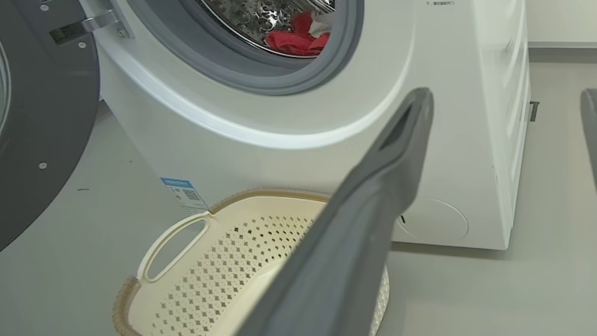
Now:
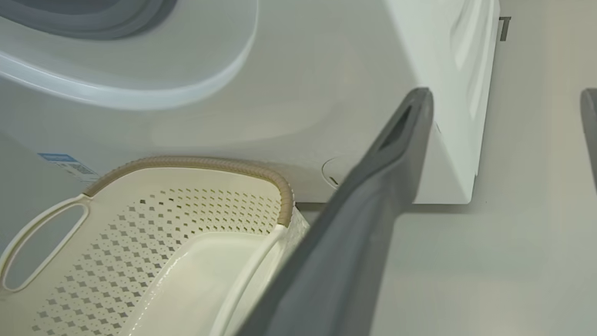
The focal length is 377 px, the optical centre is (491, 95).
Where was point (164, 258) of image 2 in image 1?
[248, 276]
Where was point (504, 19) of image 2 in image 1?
[534, 103]
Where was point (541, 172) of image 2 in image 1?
[566, 230]
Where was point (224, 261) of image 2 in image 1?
hidden
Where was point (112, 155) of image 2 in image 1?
[229, 183]
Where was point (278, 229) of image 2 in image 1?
hidden
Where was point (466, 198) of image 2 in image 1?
[504, 245]
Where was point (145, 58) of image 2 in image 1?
[295, 111]
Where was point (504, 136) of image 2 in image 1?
[535, 199]
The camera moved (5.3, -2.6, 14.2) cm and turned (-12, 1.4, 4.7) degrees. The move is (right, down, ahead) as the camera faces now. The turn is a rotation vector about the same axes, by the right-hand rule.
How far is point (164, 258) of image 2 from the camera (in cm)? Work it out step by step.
In image 1: (248, 276)
Lens distortion: too large to triangulate
Depth by eye ≈ 47.8 cm
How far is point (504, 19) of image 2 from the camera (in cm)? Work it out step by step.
In image 1: (534, 103)
Lens distortion: small
Without the rotation = (534, 103) rotated by (12, -1.4, -4.7) degrees = (523, 20)
Shift in x = 523 − 504 = 19 px
Pixels from centre = 523 − 491 = 32 px
Depth = (focal length × move right − pixels from centre × move ahead) / shift = (377 × 5.3 − 32 × 14.2) / 19 = (1998.1 − 454.4) / 19 = 1543.7 / 19 = 81.2 cm
